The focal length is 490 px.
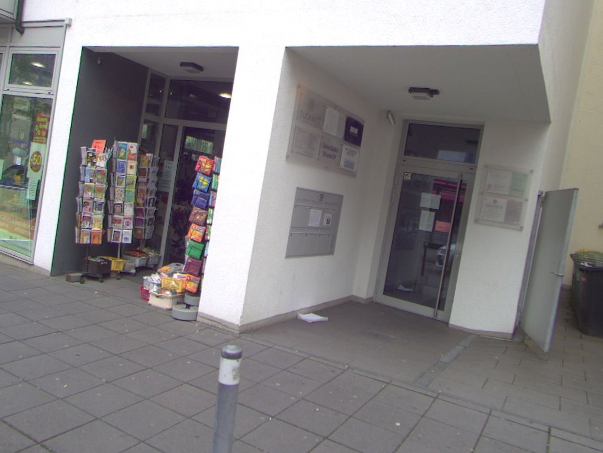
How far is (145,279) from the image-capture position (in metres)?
7.23

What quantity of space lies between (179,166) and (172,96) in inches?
45.3

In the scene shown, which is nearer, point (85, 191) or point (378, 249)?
point (85, 191)

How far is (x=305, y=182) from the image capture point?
19.1ft

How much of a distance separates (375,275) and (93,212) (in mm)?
4318

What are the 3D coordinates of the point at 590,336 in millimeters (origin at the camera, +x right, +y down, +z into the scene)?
(4200, 1544, 7443)

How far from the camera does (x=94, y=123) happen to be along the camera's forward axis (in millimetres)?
6809

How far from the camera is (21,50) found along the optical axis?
7119 millimetres

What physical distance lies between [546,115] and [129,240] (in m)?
5.78

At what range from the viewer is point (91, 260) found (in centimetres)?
675

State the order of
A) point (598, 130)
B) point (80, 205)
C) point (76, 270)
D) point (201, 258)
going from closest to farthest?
point (201, 258) < point (80, 205) < point (76, 270) < point (598, 130)

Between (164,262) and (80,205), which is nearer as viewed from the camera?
(80,205)

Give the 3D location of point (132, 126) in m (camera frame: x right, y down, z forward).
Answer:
(-2.62, -1.49, 7.42)

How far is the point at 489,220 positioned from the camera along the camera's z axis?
22.7 ft

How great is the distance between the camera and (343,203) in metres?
6.82

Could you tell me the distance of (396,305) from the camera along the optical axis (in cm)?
785

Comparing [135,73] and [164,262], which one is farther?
[164,262]

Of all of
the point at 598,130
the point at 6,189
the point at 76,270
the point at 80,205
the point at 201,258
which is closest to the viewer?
the point at 201,258

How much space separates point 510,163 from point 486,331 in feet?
7.37

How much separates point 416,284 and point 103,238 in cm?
580

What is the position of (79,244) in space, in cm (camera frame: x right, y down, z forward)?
(-302, 23, 651)

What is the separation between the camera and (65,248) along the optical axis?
6.77 m

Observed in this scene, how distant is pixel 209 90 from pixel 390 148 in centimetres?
339
